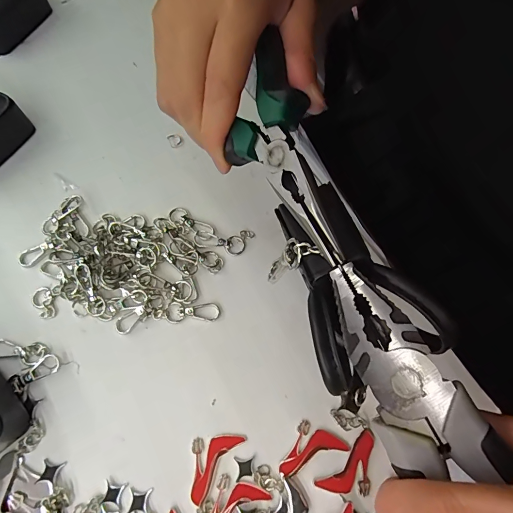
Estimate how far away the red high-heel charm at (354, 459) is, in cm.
22.6
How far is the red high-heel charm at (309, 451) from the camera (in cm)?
23.2
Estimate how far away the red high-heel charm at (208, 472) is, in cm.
22.9
